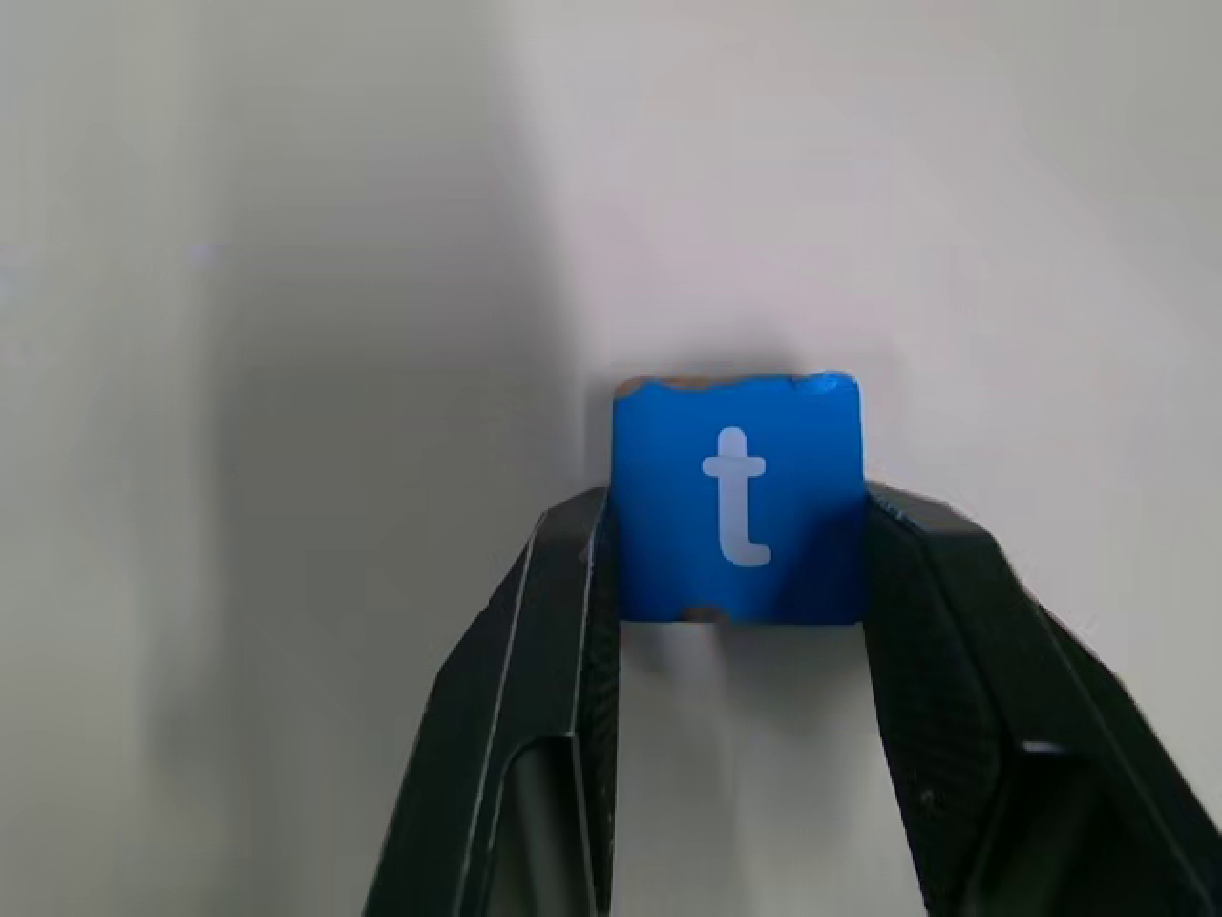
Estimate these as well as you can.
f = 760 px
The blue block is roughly 3.1 centimeters across.
